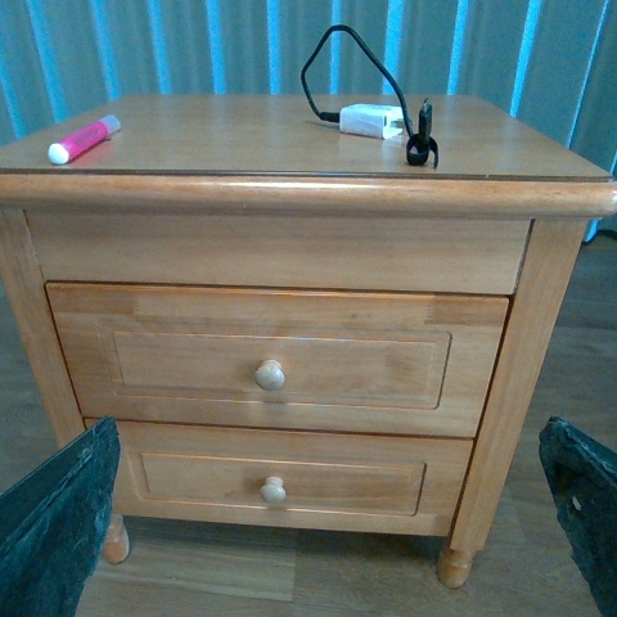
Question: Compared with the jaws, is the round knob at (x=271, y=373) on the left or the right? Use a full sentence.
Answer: Horizontally, the round knob at (x=271, y=373) is offset from the gripper to the left.

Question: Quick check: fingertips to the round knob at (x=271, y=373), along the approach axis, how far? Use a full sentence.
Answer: To be level with the round knob at (x=271, y=373), the gripper must still advance 0.265m.

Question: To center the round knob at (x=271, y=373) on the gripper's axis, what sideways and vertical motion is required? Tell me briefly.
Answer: Go 0.014m to the left and 0.183m down.

